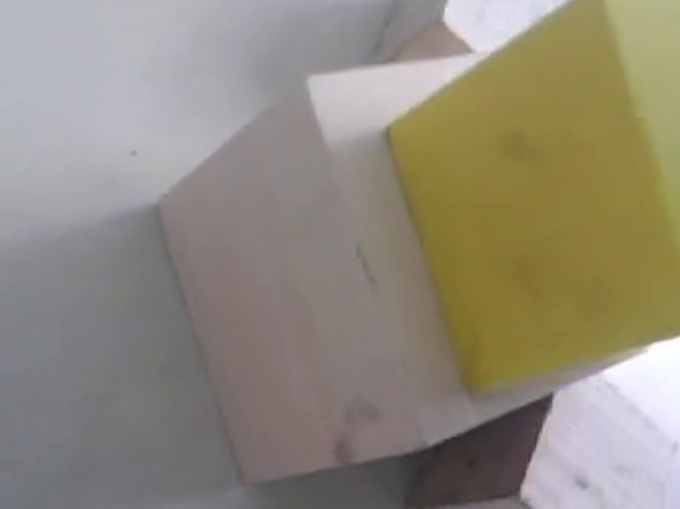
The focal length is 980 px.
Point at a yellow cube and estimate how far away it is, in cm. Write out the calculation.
Location: (631, 176)
Opposite edges: (569, 5), (675, 333)
Size in the image = √((675 − 569)² + (333 − 5)²) = 345 px
Real size ≈ 5.6 cm
Distance from the camera = focal length × real size / size in the image = 980 × 5.6 / 345 = 15.9 cm
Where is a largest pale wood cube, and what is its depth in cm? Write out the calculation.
Location: (294, 244)
Opposite edges: (298, 90), (412, 449)
Size in the image = √((412 − 298)² + (449 − 90)²) = 377 px
Real size ≈ 7.6 cm
Distance from the camera = focal length × real size / size in the image = 980 × 7.6 / 377 = 19.8 cm
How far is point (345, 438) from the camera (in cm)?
21.6
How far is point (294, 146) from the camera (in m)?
0.202
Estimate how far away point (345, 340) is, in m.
0.206
